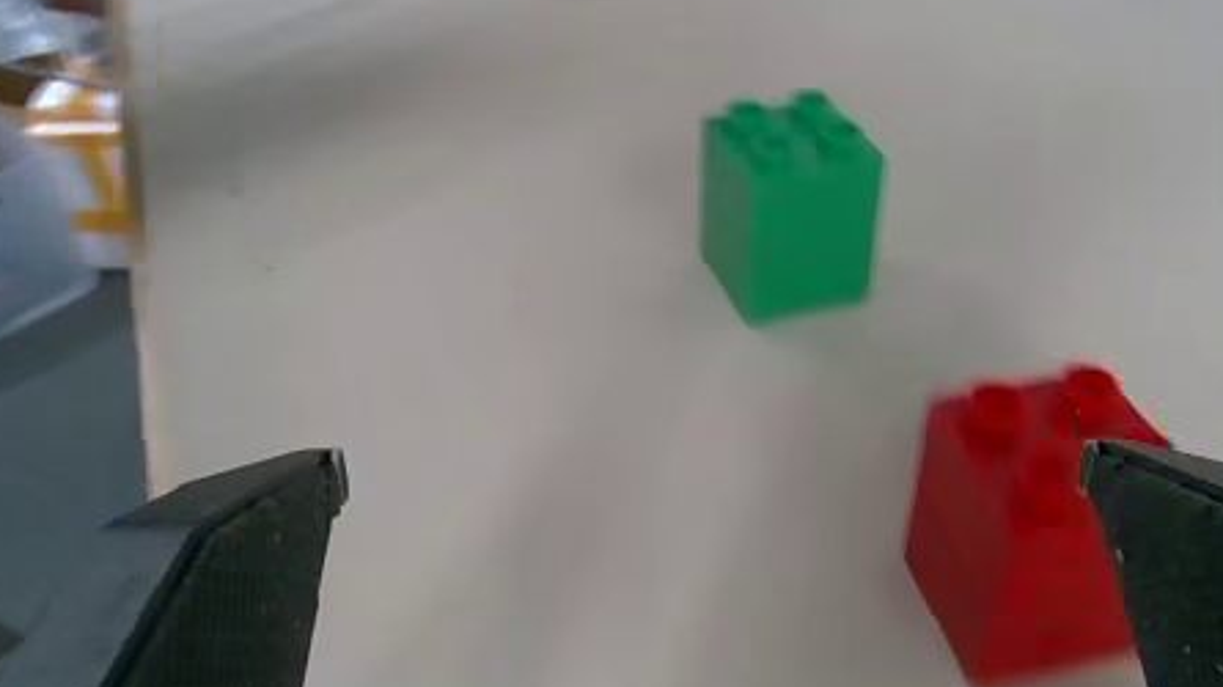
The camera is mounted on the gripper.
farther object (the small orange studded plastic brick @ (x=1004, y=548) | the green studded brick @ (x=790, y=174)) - the green studded brick
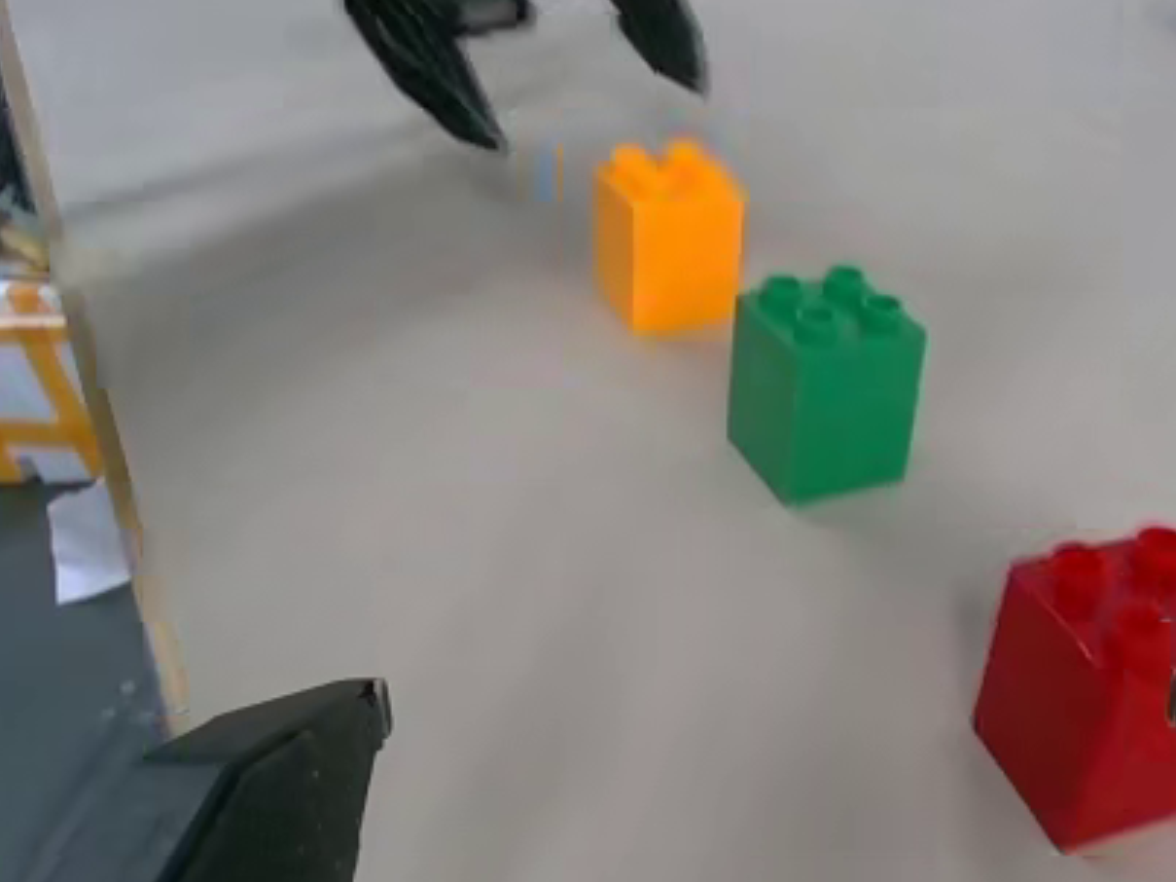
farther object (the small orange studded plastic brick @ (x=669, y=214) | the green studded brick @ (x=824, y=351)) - the small orange studded plastic brick
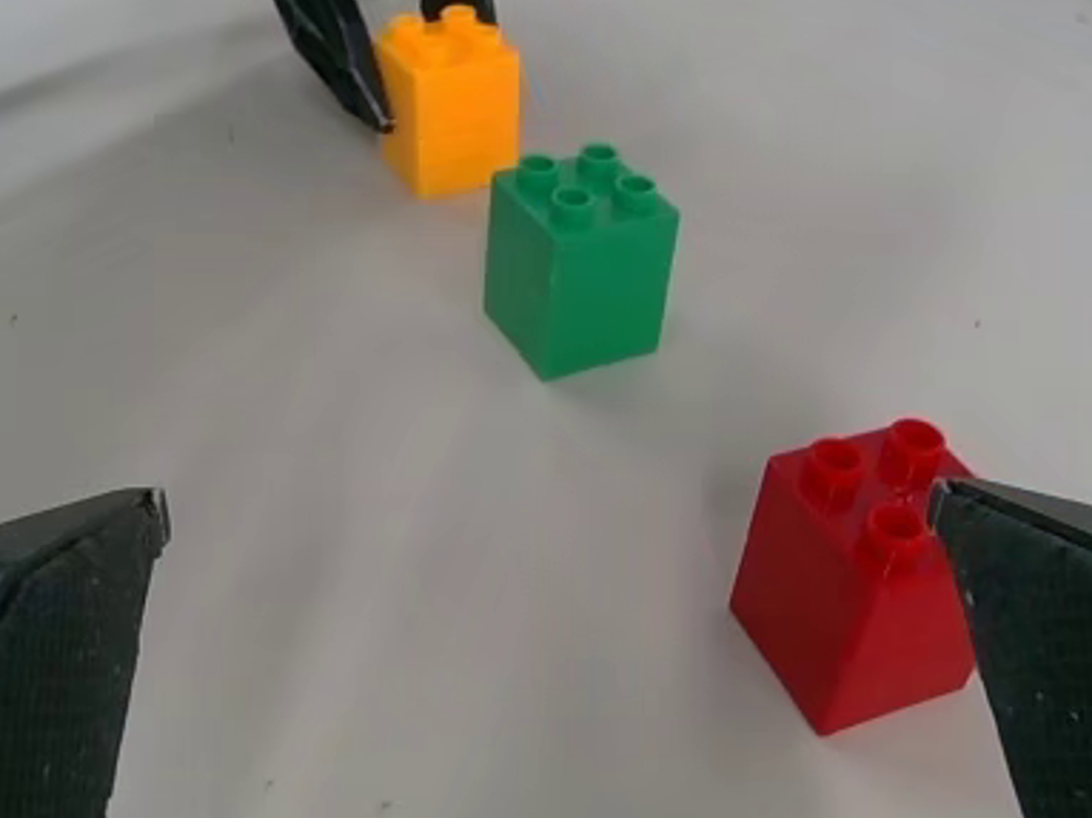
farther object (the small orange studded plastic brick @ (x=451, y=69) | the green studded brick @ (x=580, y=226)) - the small orange studded plastic brick
